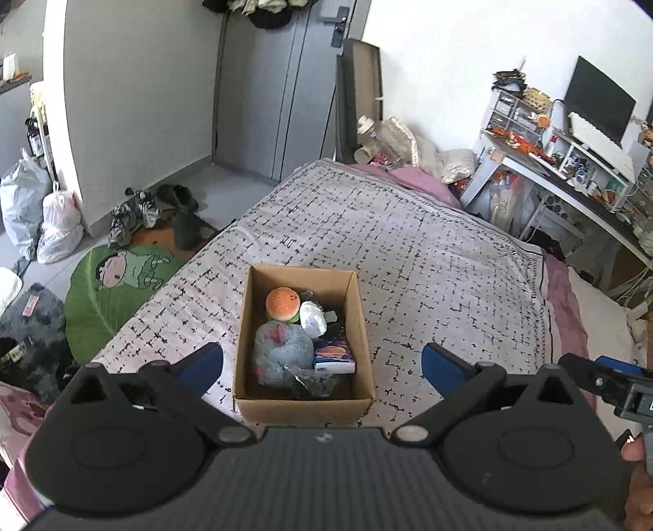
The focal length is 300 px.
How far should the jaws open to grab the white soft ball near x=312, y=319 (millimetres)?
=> About 33 mm
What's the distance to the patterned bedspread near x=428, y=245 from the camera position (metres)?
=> About 0.678 m
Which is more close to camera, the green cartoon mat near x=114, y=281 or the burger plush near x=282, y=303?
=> The burger plush
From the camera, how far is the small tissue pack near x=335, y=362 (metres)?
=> About 0.368 m
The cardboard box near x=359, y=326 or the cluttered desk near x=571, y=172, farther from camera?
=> The cluttered desk
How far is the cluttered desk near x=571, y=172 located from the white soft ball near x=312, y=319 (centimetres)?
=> About 112.3 cm
